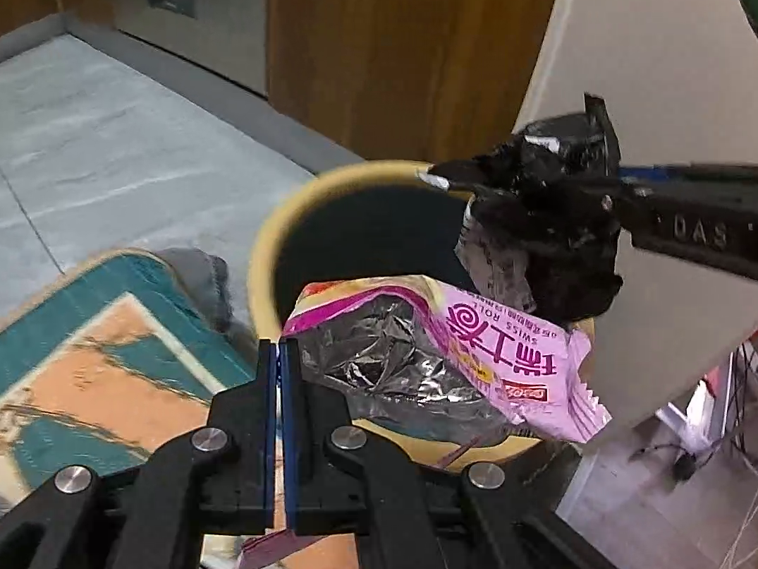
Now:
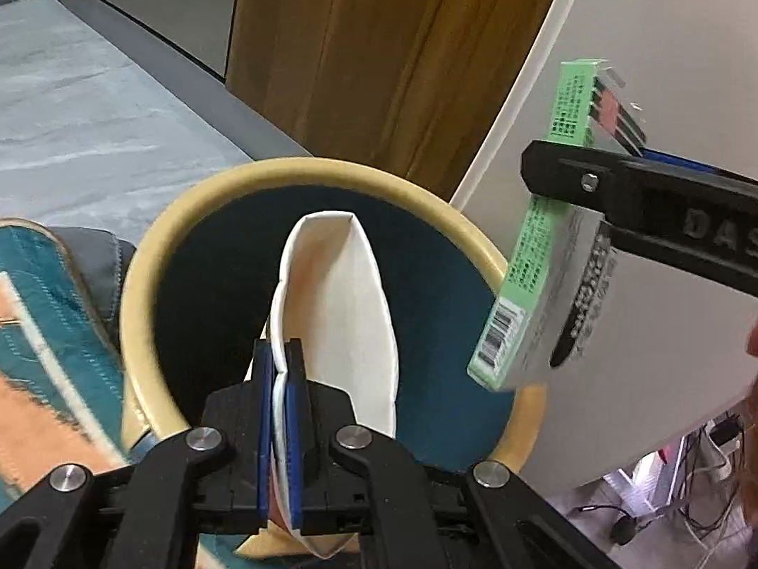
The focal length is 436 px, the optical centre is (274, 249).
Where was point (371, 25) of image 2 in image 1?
[399, 35]
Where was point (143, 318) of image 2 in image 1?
[271, 311]
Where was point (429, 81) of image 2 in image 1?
[457, 80]
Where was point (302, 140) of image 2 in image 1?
[351, 146]
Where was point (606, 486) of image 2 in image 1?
[662, 425]
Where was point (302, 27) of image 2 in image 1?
[335, 43]
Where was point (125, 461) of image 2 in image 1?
hidden
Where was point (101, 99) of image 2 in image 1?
[149, 130]
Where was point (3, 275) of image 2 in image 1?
[129, 296]
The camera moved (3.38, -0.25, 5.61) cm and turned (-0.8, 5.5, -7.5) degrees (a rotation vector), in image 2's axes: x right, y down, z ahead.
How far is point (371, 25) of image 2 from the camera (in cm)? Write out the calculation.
Same point in image 1: (399, 35)
Lens distortion: too large to triangulate
Depth by eye ≈ 42.5 cm
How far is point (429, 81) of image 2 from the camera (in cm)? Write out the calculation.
Same point in image 1: (457, 80)
Lens distortion: too large to triangulate
Depth by eye ≈ 40.9 cm
